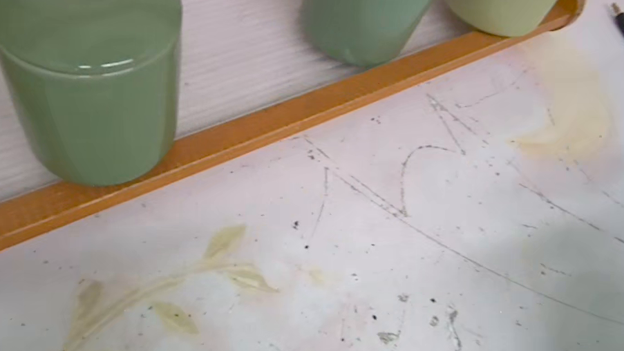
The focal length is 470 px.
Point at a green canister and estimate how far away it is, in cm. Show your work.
Position in the image: (85, 12)
Opposite edges: (9, 89), (180, 32)
Span in pixels = √((180 - 9)² + (89 - 32)²) = 180 px
True span ≈ 6.9 cm
Depth = focal length · true span / span in pixels = 470 · 6.9 / 180 = 18.0 cm
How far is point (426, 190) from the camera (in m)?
0.30
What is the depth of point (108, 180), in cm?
22.2
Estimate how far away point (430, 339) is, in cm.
25.7
